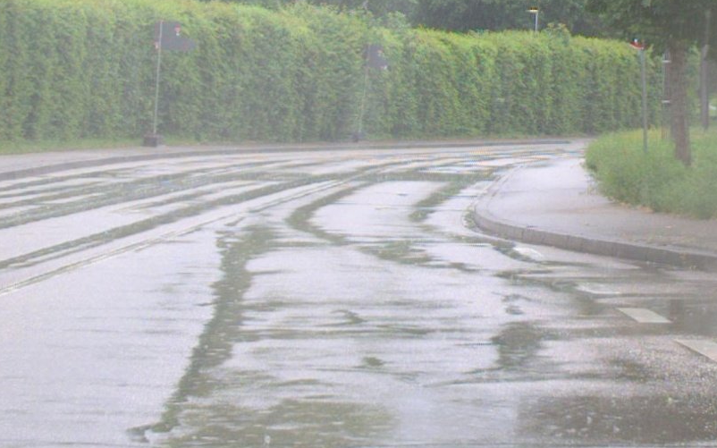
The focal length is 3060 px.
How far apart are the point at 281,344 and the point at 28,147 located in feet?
161

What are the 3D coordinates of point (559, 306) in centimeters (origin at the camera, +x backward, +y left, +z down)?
(-2198, -144, 59)

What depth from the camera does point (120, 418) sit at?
14226 mm

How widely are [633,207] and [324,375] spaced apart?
68.0 ft

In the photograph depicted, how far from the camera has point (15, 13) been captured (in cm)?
7049

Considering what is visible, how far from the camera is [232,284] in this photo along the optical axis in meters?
23.6

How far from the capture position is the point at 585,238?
32117 millimetres

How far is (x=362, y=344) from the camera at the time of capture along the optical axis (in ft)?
60.7

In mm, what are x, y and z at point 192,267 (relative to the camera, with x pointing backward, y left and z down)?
(-25920, 1394, 365)

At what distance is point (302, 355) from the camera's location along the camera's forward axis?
17341mm

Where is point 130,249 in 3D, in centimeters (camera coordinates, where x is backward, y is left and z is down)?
(-2868, 213, 23)

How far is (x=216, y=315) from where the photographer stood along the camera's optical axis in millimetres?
20522

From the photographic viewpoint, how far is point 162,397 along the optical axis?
598 inches

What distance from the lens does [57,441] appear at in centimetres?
1309
